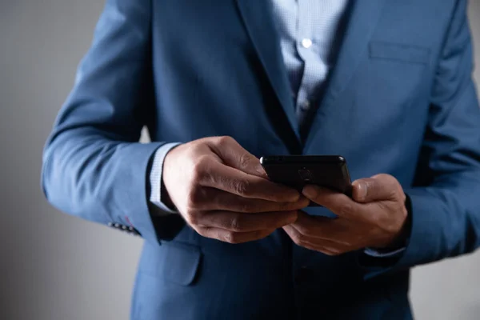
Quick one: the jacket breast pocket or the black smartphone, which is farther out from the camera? The jacket breast pocket
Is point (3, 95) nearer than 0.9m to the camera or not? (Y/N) N
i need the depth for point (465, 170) Approx. 1.186m
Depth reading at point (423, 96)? Approx. 1.165m
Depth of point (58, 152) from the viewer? Approx. 1.071m
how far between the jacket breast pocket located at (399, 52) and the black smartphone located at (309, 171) Approx. 0.465m
